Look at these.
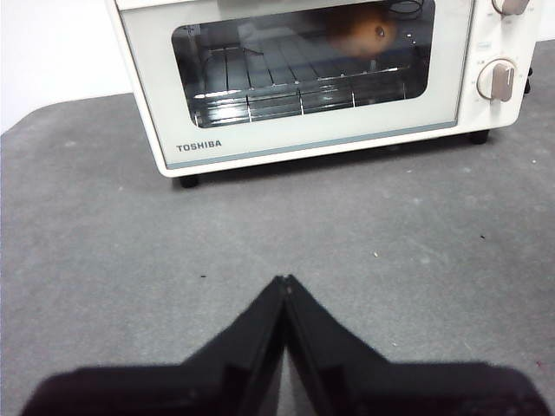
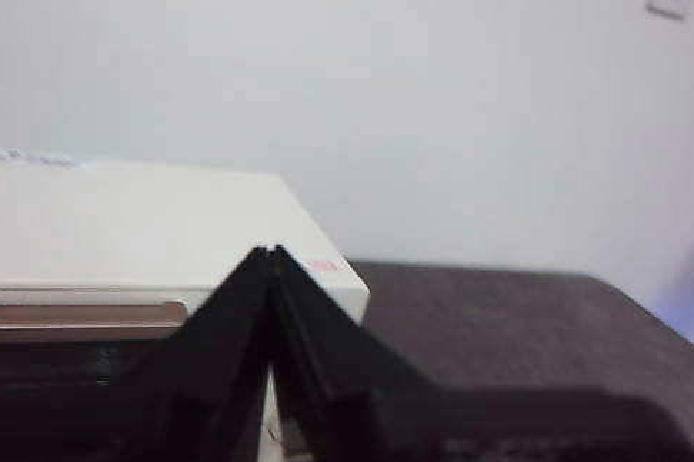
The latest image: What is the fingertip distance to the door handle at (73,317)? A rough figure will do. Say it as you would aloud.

thirty-one centimetres

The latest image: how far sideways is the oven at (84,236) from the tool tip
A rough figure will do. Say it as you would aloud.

left: thirteen centimetres

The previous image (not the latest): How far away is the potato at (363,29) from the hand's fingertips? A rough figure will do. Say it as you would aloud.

twenty-nine centimetres

